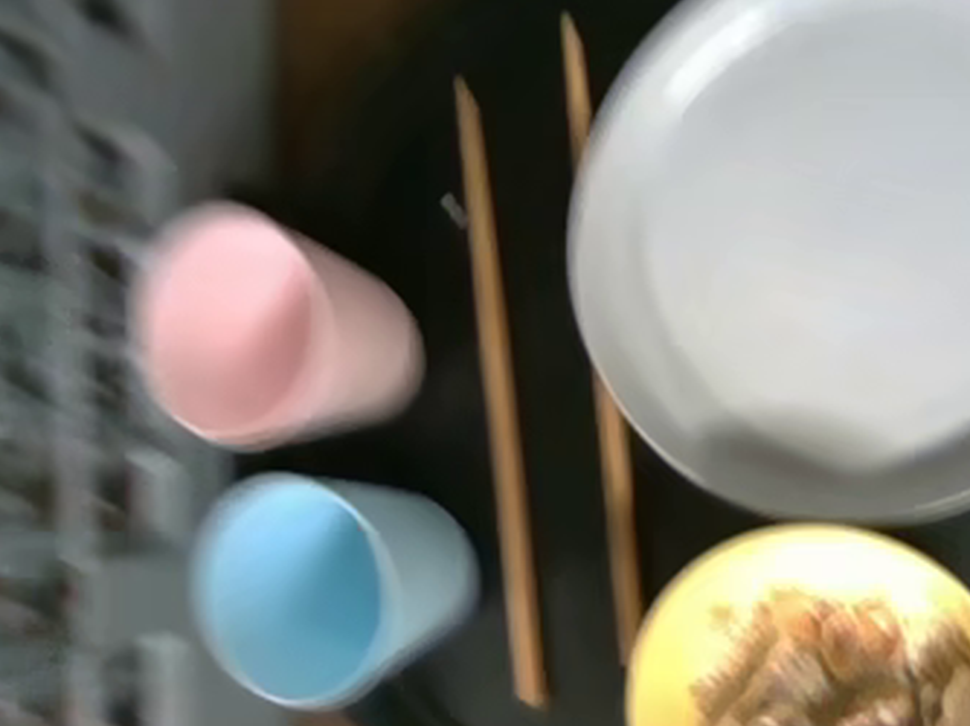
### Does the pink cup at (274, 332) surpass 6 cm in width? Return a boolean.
true

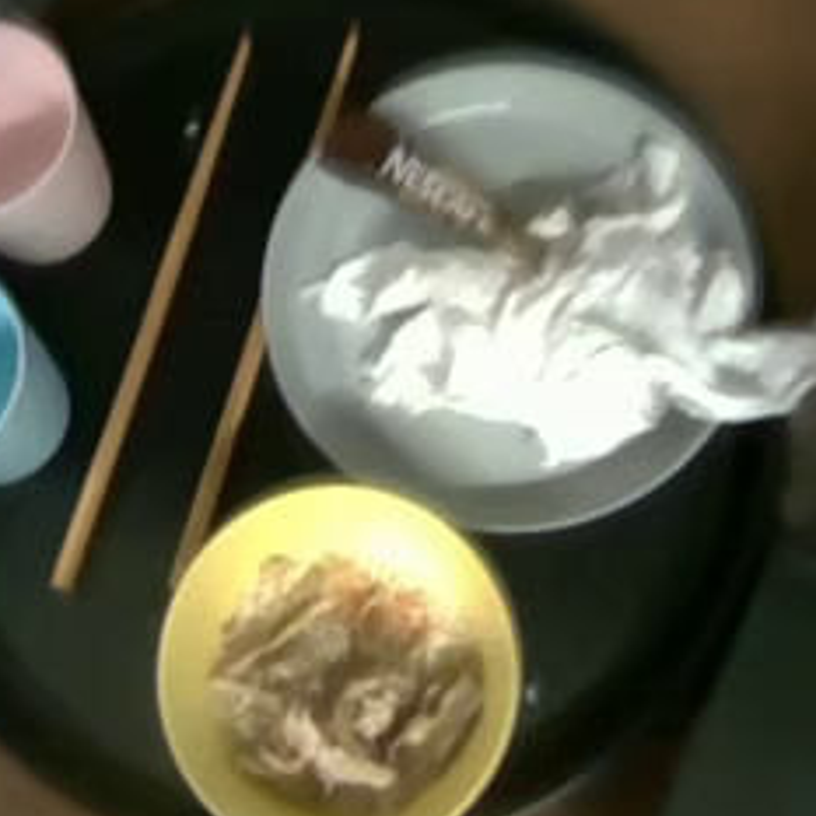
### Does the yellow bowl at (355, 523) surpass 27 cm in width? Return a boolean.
false

